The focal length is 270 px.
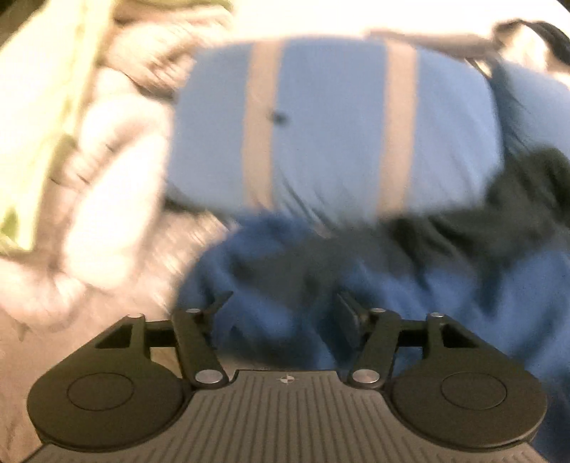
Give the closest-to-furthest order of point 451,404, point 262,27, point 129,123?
point 451,404 → point 129,123 → point 262,27

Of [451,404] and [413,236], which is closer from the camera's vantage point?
[451,404]

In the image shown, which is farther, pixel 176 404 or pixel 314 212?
pixel 314 212

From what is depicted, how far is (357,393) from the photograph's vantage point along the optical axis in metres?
0.054

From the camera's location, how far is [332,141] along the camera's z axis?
345 mm

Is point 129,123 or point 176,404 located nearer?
point 176,404

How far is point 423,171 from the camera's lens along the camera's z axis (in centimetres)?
32.8

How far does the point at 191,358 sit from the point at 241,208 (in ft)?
1.166

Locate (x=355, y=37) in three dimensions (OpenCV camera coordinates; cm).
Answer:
(10.5, -30.4, 30.8)

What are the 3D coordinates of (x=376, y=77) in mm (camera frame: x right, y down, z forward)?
(127, -228, 310)

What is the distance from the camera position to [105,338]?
71 mm

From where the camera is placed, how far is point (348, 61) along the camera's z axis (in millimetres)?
312

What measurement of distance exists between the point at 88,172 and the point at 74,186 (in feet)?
0.105

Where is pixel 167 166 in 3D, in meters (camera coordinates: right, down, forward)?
(-0.195, -0.119, 0.397)

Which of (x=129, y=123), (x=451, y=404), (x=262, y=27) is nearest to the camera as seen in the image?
(x=451, y=404)

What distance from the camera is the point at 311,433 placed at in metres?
0.043

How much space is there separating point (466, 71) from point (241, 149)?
0.391m

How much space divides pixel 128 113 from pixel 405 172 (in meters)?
0.431

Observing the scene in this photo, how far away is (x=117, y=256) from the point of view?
324mm

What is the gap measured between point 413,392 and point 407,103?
370 mm

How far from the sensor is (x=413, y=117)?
0.312m

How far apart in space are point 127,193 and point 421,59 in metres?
0.487

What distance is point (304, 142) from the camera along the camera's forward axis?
13.86 inches
